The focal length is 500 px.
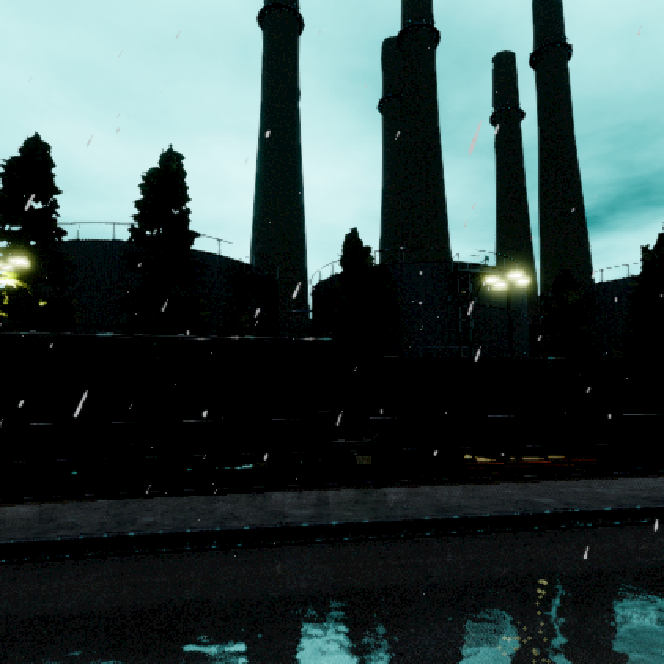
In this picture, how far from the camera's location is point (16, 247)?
85.5ft

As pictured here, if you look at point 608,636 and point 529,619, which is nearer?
point 608,636

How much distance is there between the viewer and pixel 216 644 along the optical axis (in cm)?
497

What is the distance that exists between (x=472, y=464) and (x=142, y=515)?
47.5ft

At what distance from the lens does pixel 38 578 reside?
7.68 meters

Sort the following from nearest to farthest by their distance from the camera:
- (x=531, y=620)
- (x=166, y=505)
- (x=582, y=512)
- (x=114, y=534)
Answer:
(x=531, y=620)
(x=114, y=534)
(x=582, y=512)
(x=166, y=505)

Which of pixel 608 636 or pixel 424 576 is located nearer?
pixel 608 636

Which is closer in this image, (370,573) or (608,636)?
(608,636)

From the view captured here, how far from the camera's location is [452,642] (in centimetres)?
469

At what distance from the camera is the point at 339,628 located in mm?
5188

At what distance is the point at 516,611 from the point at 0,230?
88.8ft

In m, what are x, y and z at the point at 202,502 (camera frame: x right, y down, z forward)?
(-3.25, 4.45, 13.07)

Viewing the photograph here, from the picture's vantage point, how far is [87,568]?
8.07m

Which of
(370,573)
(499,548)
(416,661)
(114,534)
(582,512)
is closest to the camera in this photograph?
(416,661)

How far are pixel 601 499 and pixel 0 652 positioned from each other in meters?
11.8

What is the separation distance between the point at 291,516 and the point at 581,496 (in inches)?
291

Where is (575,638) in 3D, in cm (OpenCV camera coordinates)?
(243, 306, 463)

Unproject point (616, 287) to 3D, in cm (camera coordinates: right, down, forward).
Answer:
(2363, -354, 3975)

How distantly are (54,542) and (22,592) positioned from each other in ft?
7.06

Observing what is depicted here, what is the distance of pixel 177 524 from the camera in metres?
10.1

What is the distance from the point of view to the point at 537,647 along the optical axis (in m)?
4.47

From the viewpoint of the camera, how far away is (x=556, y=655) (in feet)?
14.1

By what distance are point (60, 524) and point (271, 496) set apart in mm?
5067
